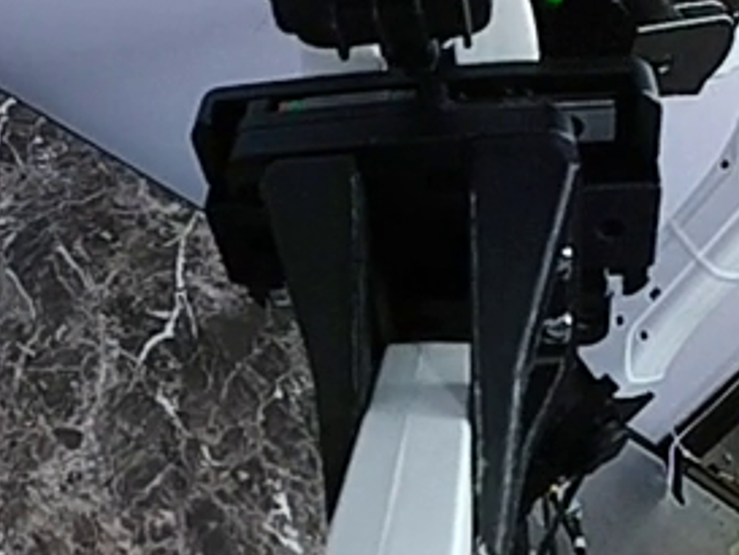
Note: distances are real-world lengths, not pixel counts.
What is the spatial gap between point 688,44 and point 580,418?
0.331 m

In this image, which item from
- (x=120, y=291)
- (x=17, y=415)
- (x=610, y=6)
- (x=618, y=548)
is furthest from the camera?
(x=618, y=548)

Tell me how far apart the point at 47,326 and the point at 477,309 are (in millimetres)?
421

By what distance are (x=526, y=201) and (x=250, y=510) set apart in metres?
0.388

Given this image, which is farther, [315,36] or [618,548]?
[618,548]

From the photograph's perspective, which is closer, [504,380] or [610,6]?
[504,380]

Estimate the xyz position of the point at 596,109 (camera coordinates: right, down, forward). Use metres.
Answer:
(0.048, -0.036, 0.191)

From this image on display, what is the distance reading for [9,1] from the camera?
0.726 meters

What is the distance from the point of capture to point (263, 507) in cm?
52.6

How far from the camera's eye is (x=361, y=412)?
162 millimetres

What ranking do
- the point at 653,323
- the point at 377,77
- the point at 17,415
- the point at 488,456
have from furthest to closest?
the point at 653,323
the point at 17,415
the point at 377,77
the point at 488,456

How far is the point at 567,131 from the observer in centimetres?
17.9

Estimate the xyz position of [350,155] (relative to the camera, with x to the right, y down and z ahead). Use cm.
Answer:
(-0.4, -2.4, 18.3)

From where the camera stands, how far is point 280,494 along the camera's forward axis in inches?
21.47

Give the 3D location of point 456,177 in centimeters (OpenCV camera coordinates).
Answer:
(1.8, -2.0, 18.7)

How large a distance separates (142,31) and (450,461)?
665 millimetres

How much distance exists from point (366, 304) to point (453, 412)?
3.0 cm

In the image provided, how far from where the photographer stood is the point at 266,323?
2.190ft

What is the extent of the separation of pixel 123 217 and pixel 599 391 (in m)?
0.353

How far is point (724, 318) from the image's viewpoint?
823 millimetres

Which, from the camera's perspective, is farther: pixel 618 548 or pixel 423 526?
pixel 618 548

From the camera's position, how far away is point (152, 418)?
0.527 m

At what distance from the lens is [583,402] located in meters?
0.562
